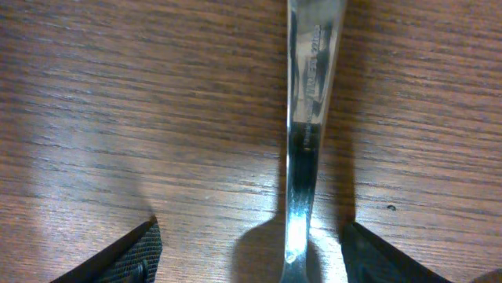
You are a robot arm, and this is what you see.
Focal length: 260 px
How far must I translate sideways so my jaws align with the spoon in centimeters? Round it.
right 2 cm
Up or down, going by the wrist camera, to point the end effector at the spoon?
up
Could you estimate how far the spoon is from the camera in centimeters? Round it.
approx. 7 cm
